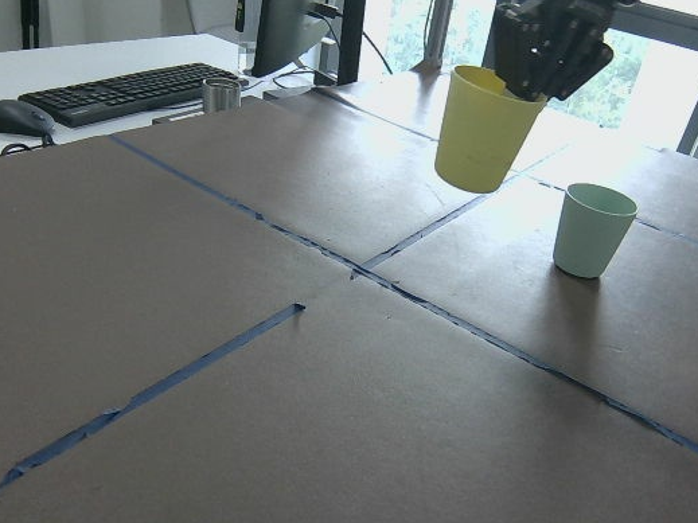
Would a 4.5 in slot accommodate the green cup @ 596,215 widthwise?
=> yes
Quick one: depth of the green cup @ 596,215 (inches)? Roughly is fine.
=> around 25 in
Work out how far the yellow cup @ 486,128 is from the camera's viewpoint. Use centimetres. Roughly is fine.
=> around 57 cm
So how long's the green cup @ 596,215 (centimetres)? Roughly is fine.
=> around 10 cm
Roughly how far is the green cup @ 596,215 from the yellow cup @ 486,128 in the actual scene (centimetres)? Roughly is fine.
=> around 15 cm
